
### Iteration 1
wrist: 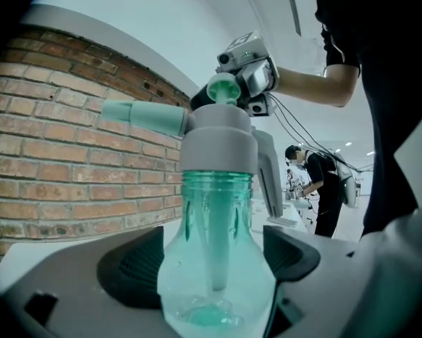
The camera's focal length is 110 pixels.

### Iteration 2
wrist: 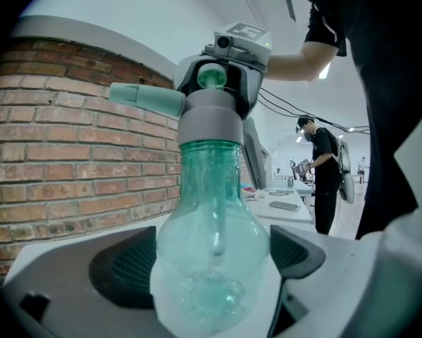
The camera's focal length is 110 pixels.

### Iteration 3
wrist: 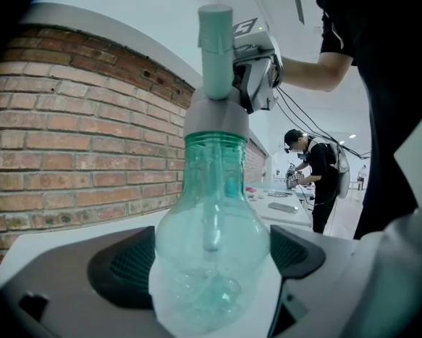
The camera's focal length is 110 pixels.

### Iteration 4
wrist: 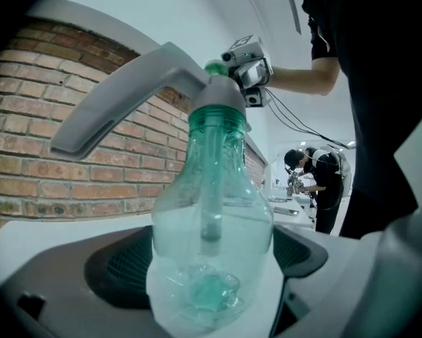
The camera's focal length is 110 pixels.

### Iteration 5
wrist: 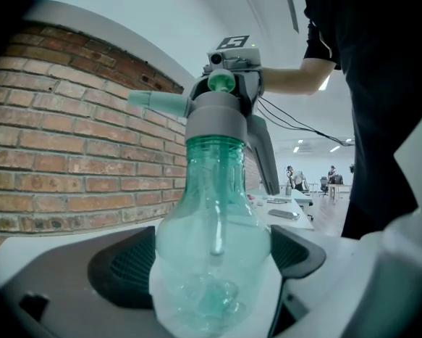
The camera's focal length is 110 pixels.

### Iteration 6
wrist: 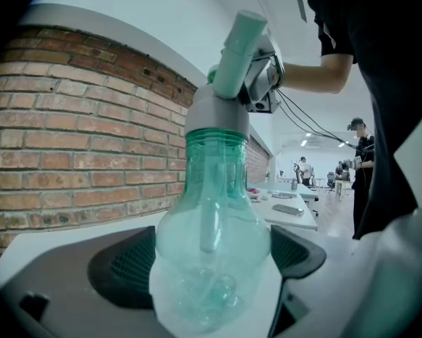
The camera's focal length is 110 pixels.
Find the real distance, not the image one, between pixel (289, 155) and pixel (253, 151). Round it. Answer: 295 cm
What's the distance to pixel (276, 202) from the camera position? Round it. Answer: 62 cm
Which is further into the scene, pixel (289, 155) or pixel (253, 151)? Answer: pixel (289, 155)
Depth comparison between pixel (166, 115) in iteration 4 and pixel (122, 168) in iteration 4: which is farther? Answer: pixel (166, 115) in iteration 4
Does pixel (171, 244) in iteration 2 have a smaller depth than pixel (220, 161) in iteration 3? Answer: yes
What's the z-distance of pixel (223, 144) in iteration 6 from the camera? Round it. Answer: 9 cm
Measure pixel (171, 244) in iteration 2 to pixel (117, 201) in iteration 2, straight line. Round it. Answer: 41 cm
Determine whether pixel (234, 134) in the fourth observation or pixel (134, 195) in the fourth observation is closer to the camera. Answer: pixel (234, 134) in the fourth observation
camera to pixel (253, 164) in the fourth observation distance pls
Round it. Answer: 183 cm
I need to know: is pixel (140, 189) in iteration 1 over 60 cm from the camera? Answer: no
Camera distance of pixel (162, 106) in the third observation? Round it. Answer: 46 cm
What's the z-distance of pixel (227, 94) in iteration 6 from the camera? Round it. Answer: 9 cm
